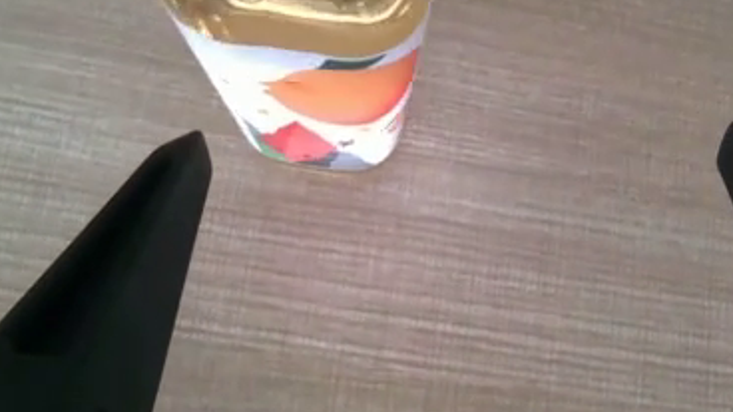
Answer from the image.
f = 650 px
Prompt: Is distance camera to the spot at x=251, y=233 smaller than 630 mm? Yes or no?
Response: yes

Prompt: How far is it from the spot at x=644, y=124 over to the spot at x=42, y=116?
Response: 241 mm

Prompt: I'm checking: the spot at x=644, y=124 further than 160 mm from the camera? Yes or no?
Response: yes

Prompt: What's the depth of the spot at x=479, y=267 in this frame?
Response: 252 mm

Prompt: How far is the spot at x=178, y=367 from me, looking through this camera?
Response: 244 mm

